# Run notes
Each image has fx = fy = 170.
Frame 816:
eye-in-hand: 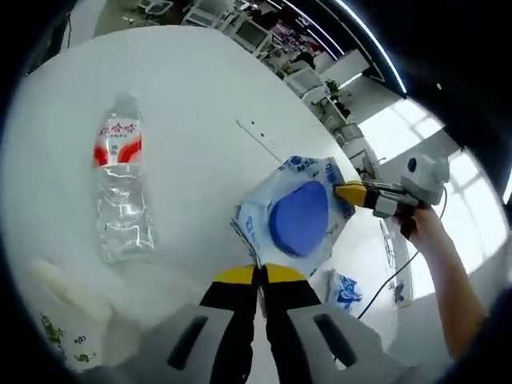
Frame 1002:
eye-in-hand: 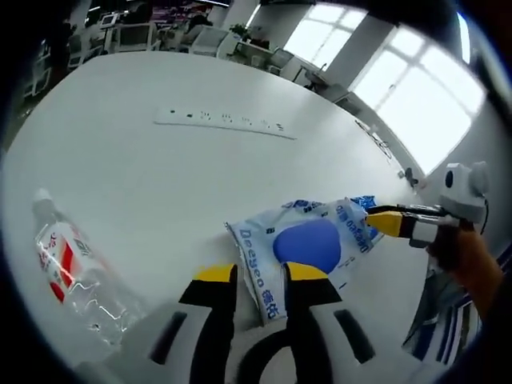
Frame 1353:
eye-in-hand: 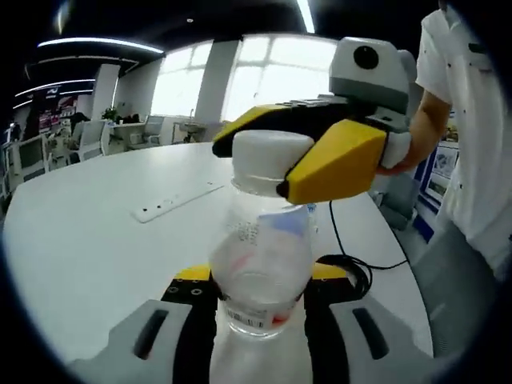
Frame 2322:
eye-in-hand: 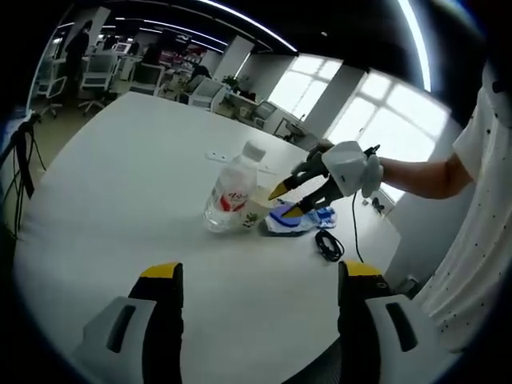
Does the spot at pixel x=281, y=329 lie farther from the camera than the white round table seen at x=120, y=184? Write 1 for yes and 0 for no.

0

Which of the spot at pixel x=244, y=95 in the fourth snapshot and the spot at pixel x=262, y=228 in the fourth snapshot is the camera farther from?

spot at pixel x=244, y=95 in the fourth snapshot

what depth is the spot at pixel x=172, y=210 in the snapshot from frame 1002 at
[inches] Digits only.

6.1

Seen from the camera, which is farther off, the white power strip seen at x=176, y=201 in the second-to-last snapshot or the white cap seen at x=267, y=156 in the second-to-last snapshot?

white power strip

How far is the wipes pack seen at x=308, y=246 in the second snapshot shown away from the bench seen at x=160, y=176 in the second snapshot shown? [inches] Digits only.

7.6

